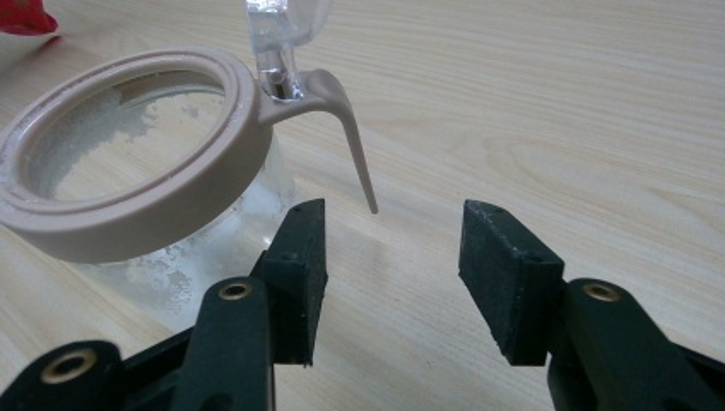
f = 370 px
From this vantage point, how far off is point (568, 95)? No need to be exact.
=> 23 centimetres
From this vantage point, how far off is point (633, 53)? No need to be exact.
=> 25 centimetres
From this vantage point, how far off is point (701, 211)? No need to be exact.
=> 17 centimetres
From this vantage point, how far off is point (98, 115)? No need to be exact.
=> 13 centimetres
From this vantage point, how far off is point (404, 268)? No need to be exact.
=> 17 centimetres
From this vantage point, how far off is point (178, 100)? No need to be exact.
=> 14 centimetres
